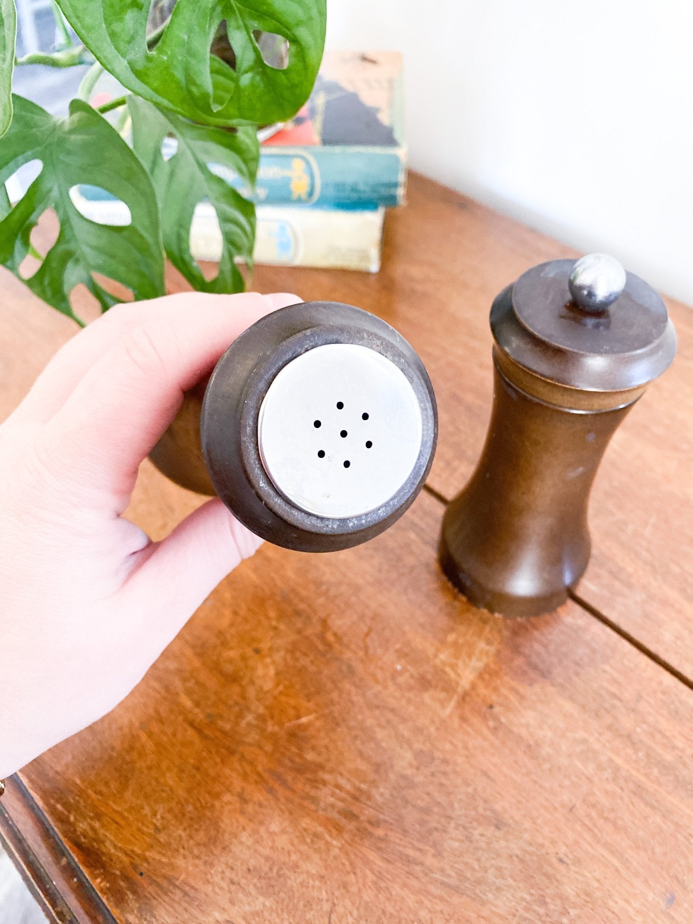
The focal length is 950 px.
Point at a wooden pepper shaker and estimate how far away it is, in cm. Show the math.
Position in the image: (551, 429)
Endpoints: (490, 609), (609, 257)
Apparent span = √((609 - 490)² + (609 - 257)²) = 372 px
Physical span ≈ 12.6 cm
Depth = focal length · physical span / apparent span = 950 · 12.6 / 372 = 32.2 cm
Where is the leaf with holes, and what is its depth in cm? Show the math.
Position in the image: (198, 187)
Endpoints: (135, 96), (238, 290)
Apparent span = √((238 - 135)² + (290 - 96)²) = 220 px
Physical span ≈ 8.6 cm
Depth = focal length · physical span / apparent span = 950 · 8.6 / 220 = 37.1 cm
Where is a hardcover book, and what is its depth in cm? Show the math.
Position in the image: (339, 139)
Endpoints: (284, 203), (400, 55)
Apparent span = √((400 - 284)² + (203 - 55)²) = 188 px
Physical span ≈ 9.9 cm
Depth = focal length · physical span / apparent span = 950 · 9.9 / 188 = 50.0 cm
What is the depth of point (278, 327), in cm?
25.3
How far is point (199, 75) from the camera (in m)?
0.30
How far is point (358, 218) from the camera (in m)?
0.51
